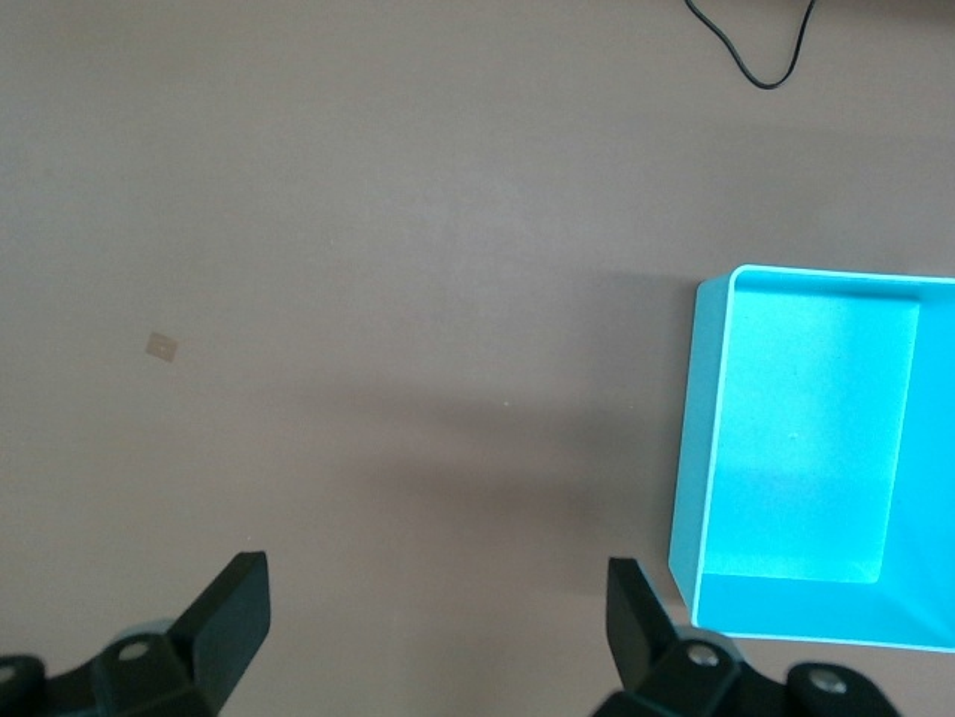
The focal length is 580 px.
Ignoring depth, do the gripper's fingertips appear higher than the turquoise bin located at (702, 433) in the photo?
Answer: no
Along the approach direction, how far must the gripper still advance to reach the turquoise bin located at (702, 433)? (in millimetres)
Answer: 347 millimetres
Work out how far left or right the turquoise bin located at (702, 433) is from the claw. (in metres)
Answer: 0.21 metres right
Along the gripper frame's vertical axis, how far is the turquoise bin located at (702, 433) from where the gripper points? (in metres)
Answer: 0.05 metres down
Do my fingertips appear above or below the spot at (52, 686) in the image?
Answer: above
